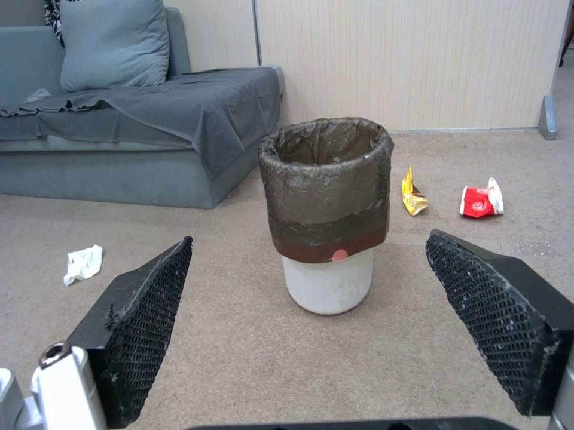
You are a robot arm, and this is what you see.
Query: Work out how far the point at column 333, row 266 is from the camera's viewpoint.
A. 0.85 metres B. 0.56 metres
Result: B.
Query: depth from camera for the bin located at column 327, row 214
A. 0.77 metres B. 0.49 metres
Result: B.
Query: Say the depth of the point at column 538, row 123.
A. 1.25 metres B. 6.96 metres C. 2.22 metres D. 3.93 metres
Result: A.
